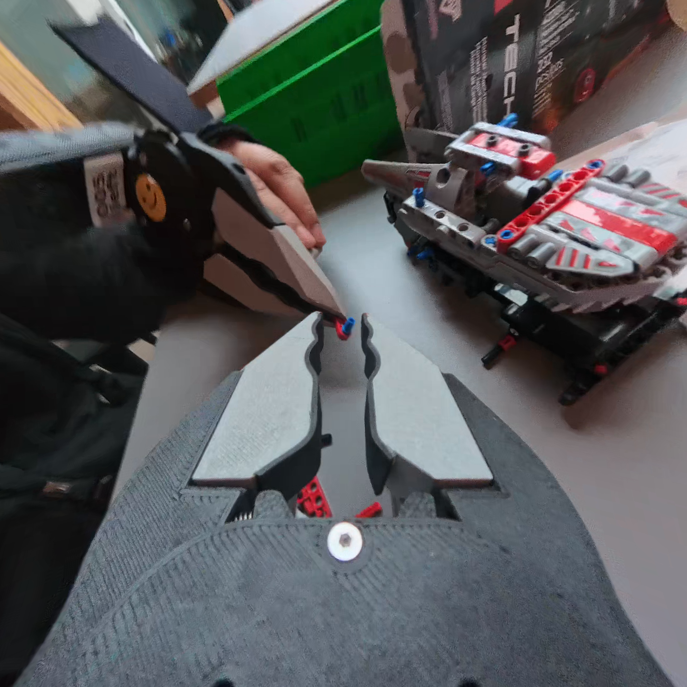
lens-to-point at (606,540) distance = 116 mm
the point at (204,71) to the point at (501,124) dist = 926 mm
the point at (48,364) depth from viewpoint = 315 mm
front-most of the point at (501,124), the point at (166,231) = the point at (501,124)
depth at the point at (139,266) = 324 mm
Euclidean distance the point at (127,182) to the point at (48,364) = 261 mm
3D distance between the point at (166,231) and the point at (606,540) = 279 mm
